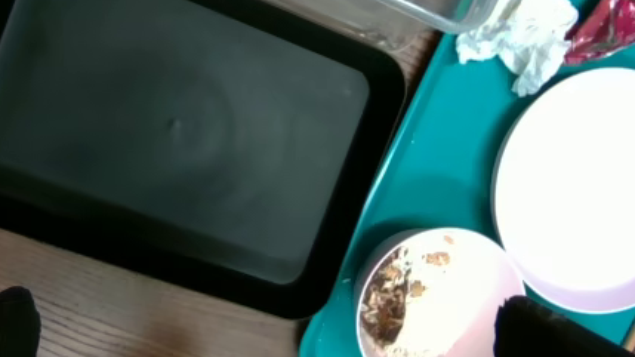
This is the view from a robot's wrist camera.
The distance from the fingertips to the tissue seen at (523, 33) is 32.0 centimetres.
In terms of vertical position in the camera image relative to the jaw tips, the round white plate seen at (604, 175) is further up.
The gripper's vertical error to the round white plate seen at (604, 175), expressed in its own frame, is 11.4 centimetres down.
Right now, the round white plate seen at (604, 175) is 38.6 centimetres from the gripper tips.
